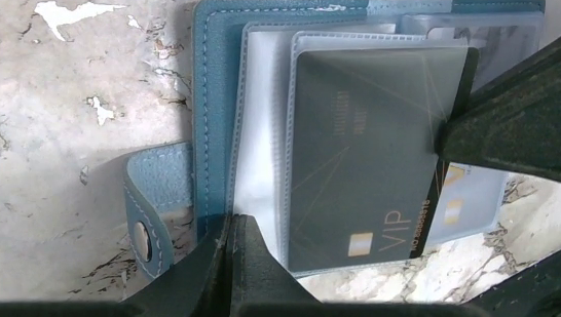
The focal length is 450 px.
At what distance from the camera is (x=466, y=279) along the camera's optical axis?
24.5cm

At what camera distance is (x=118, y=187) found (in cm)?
12.9

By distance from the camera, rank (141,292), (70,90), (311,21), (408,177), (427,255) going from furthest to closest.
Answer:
(427,255) > (408,177) > (311,21) > (70,90) > (141,292)

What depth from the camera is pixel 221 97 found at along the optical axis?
0.435ft

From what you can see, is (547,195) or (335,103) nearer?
(335,103)

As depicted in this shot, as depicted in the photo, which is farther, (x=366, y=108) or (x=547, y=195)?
(x=547, y=195)

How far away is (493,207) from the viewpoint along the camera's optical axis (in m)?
0.20

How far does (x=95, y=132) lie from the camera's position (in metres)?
0.12

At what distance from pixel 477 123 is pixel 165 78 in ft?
0.31

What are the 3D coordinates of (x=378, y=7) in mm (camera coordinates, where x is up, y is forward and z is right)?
(47, 143, 30)

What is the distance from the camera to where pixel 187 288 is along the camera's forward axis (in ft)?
0.27

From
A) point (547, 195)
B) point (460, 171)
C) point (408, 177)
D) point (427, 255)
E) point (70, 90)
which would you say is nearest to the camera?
point (70, 90)

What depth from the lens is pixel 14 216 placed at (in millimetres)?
117

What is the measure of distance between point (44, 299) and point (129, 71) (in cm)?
7.5

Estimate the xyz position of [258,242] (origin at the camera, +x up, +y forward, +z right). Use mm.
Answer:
(-22, 113, -6)

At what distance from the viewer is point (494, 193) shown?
0.652ft

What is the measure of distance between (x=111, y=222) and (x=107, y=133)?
2.8 centimetres

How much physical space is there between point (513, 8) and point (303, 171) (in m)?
0.10

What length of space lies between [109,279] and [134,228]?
0.80 inches

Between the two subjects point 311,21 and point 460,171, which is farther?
point 460,171

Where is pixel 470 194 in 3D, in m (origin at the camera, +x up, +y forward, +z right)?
(-0.015, 0.189, 0.078)

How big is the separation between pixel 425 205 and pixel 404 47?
0.203 feet

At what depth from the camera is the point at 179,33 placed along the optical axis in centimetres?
12.4
